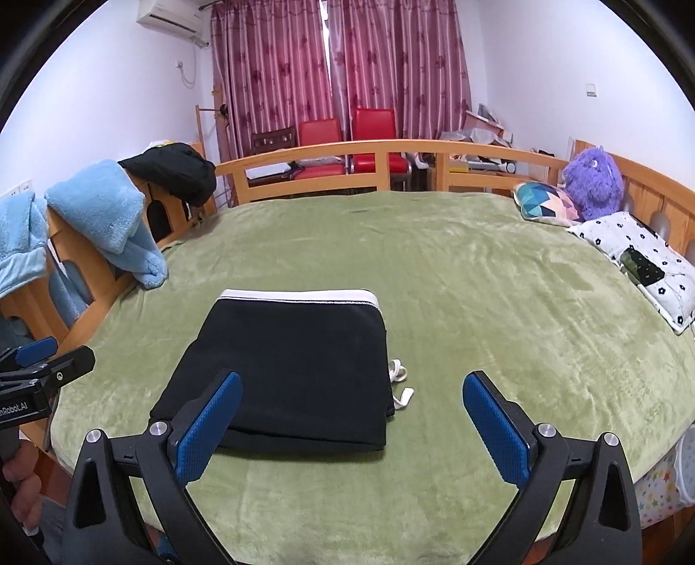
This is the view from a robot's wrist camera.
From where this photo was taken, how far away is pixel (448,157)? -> 102.3 centimetres
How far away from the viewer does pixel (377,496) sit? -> 23.7 centimetres
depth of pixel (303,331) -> 38.1 centimetres
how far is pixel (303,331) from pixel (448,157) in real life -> 104.2 centimetres
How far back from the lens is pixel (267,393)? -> 30.5 centimetres
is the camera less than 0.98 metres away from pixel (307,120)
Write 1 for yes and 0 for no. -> 0
